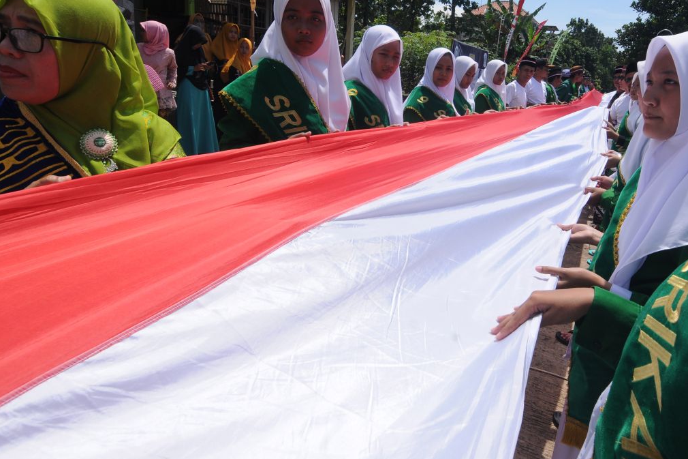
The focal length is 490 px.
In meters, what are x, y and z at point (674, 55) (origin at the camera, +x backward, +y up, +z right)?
(-1.48, 0.54, 1.02)

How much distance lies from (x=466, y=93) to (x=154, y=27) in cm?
389

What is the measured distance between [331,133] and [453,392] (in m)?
1.49

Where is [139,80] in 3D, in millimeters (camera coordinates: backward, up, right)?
(-1669, 512, -698)

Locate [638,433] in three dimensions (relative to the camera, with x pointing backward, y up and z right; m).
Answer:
(-0.88, -0.37, 0.53)

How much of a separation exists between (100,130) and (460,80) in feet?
18.1

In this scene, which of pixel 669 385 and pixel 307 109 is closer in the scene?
pixel 669 385

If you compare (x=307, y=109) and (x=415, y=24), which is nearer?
(x=307, y=109)

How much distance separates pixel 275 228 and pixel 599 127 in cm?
484

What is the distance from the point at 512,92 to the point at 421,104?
177 inches

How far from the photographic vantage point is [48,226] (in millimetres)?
1213

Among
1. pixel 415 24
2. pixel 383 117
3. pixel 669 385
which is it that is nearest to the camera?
pixel 669 385

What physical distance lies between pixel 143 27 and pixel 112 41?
147 inches

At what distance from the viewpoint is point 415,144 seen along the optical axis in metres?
2.54

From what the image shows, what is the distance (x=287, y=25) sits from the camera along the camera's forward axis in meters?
2.53

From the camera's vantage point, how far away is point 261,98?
2.44m

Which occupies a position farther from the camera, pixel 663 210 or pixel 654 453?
pixel 663 210

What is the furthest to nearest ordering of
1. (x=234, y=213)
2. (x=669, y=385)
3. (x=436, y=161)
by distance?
(x=436, y=161)
(x=234, y=213)
(x=669, y=385)

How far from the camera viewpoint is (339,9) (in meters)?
20.3

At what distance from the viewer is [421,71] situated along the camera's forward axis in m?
16.5

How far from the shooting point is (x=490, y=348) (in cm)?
114

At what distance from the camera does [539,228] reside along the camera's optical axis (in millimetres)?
2018

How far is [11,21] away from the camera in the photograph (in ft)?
4.44
